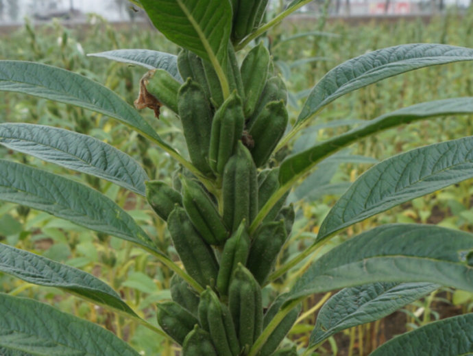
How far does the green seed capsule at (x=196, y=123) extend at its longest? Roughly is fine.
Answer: ~0.03 m
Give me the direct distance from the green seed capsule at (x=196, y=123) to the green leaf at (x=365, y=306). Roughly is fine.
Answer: ~0.08 m
